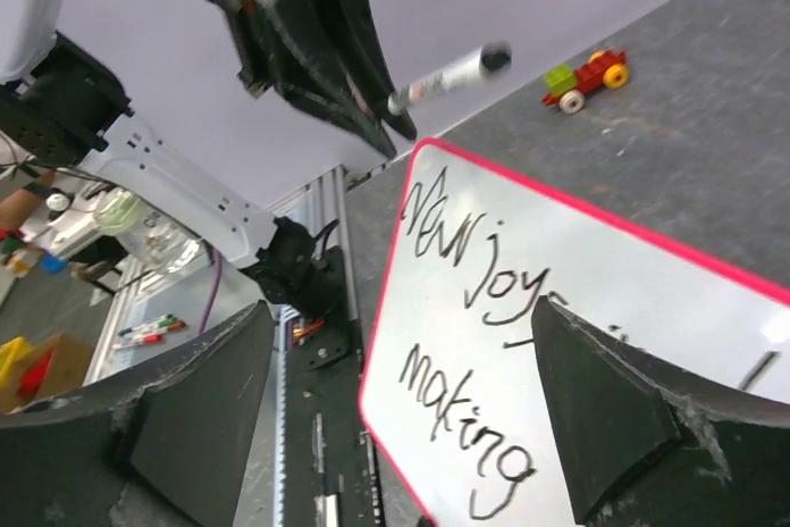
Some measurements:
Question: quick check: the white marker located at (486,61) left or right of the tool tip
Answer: right

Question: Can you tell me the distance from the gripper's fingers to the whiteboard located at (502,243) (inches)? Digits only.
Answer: 8.0

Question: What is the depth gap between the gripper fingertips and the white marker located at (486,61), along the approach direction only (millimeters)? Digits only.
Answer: 112

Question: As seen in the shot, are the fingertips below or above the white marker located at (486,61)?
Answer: below

